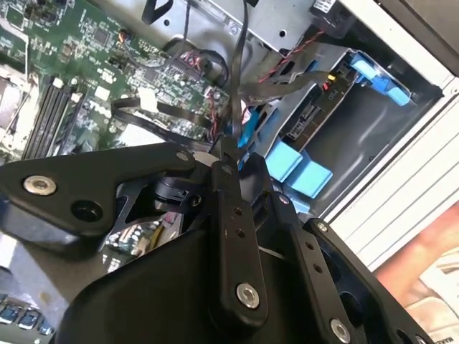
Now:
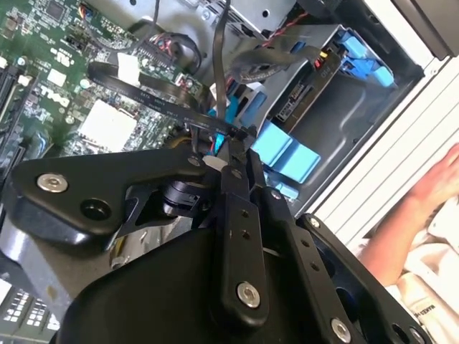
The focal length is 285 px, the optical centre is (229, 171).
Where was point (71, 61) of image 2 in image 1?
[113, 79]
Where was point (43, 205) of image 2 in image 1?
on the gripper
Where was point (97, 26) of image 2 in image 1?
[136, 47]
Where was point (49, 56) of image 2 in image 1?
[96, 75]
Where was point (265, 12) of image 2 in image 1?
[282, 32]
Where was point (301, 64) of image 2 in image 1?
[311, 85]
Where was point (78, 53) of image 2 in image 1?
[119, 71]
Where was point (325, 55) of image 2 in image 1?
[333, 78]
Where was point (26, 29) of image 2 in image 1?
[78, 54]
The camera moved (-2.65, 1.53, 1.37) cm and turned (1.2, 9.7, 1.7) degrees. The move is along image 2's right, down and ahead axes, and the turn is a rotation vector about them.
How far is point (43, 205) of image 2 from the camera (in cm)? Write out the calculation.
In image 1: it moves with the camera, so can't triangulate
Depth by eye ≈ 6.2 cm
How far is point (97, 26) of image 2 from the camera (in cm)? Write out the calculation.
In image 1: (136, 47)
Lens distortion: small
Corrected for the turn = (136, 47) rotated by (-1.2, -9.7, -1.7) degrees = (76, 49)
Parallax in y = 49 - 26 = 23 px
Pixels from centre = 49 - 171 = -122 px
Depth = (focal length * move down - pixels from centre * move ahead) / parallax = (285 * 1.53 - (-122) * 1.37) / 23 = (436.05 - (-167.14)) / 23 = 603.19 / 23 = 26.2 cm
